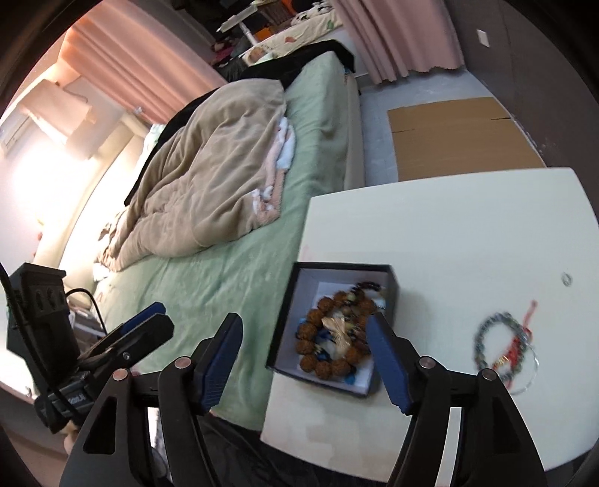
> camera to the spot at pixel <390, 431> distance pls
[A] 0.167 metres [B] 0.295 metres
A
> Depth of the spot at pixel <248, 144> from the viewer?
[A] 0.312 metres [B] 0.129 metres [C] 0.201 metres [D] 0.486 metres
D
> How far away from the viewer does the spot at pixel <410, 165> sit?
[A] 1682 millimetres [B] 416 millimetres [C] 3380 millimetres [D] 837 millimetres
D
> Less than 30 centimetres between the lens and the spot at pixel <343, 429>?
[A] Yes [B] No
A
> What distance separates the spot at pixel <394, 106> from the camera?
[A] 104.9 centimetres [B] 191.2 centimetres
A
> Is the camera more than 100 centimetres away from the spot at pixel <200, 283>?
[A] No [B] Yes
A
